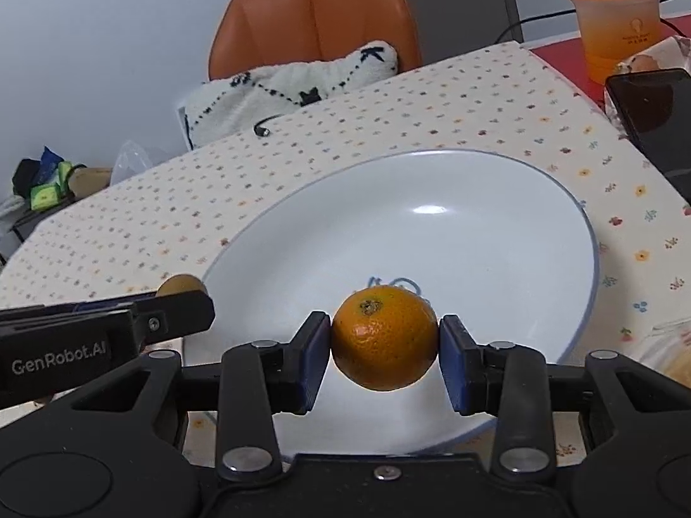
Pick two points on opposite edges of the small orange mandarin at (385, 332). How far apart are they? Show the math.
Physical size ≈ 3.1 cm
Edge pixels: (385, 284), (385, 391)
Size in the image = 391 − 284 = 107 px
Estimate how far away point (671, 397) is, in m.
0.07
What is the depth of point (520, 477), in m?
0.05
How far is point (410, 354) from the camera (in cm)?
12.4
